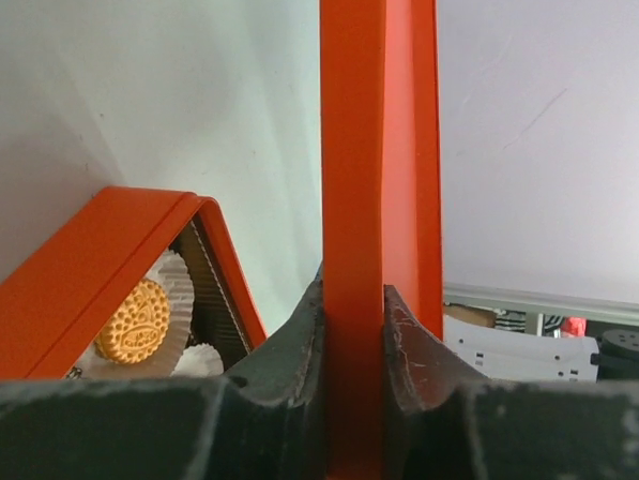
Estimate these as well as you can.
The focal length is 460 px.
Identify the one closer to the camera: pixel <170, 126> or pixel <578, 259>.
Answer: pixel <170, 126>
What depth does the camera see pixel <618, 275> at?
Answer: about 31.1 inches
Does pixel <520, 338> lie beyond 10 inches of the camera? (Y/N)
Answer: Y
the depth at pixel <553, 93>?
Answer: about 25.2 inches
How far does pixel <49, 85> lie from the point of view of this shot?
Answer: about 8.6 inches
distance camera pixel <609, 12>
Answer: about 21.7 inches
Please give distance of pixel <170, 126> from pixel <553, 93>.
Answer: about 22.5 inches
